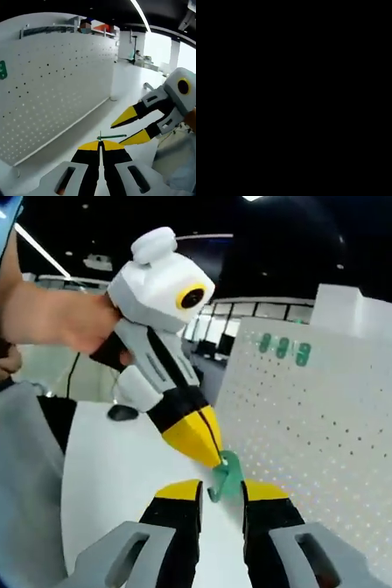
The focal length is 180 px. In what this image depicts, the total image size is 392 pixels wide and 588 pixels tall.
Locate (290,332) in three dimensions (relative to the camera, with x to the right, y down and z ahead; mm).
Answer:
(179, -117, 314)

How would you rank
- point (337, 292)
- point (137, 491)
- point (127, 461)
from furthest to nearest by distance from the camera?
point (337, 292) > point (127, 461) > point (137, 491)

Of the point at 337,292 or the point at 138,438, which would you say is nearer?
the point at 138,438

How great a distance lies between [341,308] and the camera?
183.5 centimetres

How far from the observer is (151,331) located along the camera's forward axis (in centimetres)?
15.4

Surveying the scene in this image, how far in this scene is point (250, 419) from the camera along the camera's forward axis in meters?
0.39

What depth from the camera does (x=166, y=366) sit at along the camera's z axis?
0.496 ft

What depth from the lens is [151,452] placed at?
1.386 ft

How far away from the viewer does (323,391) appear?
0.25 m

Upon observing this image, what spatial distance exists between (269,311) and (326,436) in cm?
441.7

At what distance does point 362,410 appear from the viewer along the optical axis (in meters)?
0.18

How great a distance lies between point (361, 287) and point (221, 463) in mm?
3064

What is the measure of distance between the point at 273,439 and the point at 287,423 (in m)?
0.05

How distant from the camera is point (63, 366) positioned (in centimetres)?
291.6

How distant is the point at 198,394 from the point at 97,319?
0.11 meters

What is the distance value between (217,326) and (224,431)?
5.10m

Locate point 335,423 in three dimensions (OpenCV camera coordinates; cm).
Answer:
(21.1, 4.9, 22.2)

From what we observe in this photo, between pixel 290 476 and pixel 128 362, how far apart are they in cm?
32.0

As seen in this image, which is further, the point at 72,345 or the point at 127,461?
the point at 127,461

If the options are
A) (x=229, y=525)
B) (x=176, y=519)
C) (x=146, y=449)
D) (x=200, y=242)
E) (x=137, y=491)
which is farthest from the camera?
(x=200, y=242)

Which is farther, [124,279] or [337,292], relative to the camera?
[337,292]

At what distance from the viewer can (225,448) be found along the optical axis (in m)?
0.46

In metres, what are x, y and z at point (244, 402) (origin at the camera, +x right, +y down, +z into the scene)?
(0.111, 0.025, 0.415)
